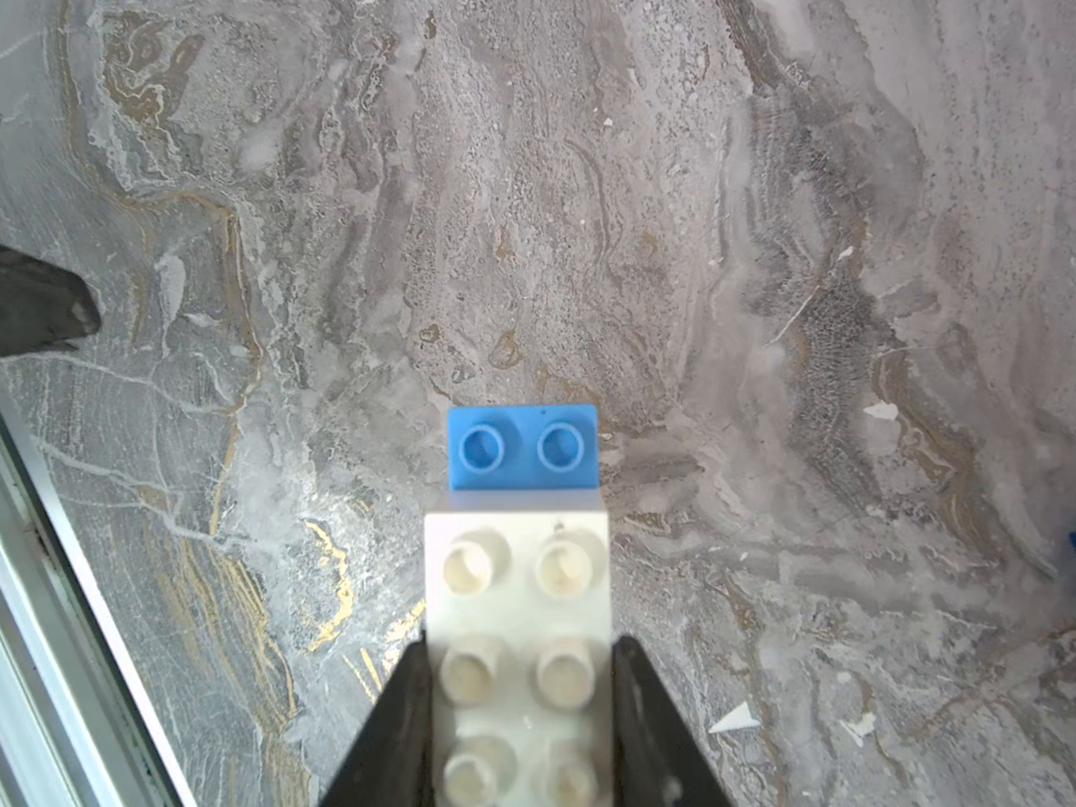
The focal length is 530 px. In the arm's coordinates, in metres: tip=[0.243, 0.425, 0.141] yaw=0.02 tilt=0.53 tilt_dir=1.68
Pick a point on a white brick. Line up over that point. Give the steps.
White brick: at (518, 560)
Going straight down, the gripper lands at: (529, 673)
Offset right in the image: about -0.002 m
Offset up in the image: about 0.021 m
Image right, in the arm's axes = (cos(yaw), sin(yaw)) = (cos(0.02), sin(0.02)) = (1.000, 0.020)
Image up, in the arm's axes = (-sin(yaw), cos(yaw)) = (-0.020, 1.000)
Move = offset right * image right + offset up * image up = -0.002 * (1.000, 0.020) + 0.021 * (-0.020, 1.000) = (-0.002, 0.021) m
Target = tip + move = (0.243, 0.425) + (-0.002, 0.021) = (0.241, 0.446) m
Length of the move = sqrt((-0.002)^2 + 0.021^2) = 0.021 m
Lined up already (within 0.02 m)? 0.021 >= 0.02, so no
